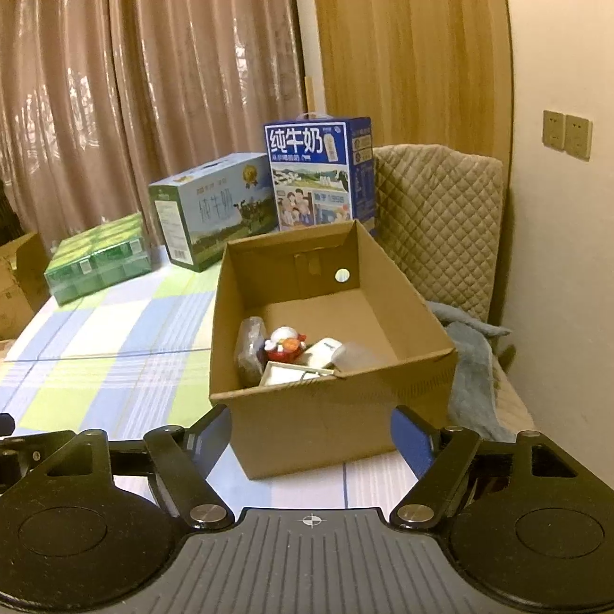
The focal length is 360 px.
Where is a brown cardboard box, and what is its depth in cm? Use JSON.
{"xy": [279, 278], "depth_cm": 58.6}
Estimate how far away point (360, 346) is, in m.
0.500
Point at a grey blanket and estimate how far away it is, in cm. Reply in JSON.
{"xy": [473, 395], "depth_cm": 73.3}
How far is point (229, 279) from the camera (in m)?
0.498
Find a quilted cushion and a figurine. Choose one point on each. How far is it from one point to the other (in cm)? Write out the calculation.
Quilted cushion: pixel (439, 197), depth ≈ 79.4 cm
Figurine: pixel (284, 346), depth ≈ 45.5 cm
Gap in the image plane ≈ 49.3 cm
Depth gap = 79.4 − 45.5 = 33.9 cm
Distance = √(gap in the image plane² + depth gap²) = √(49.3² + 33.9²) = 59.8 cm
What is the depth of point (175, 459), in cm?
7.5
